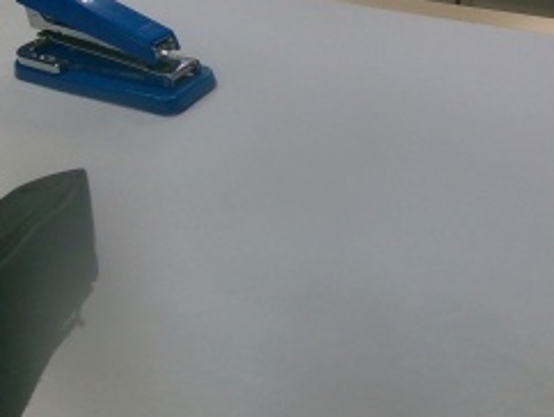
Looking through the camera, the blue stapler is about 29.9cm away.
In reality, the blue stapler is 5.6cm wide.
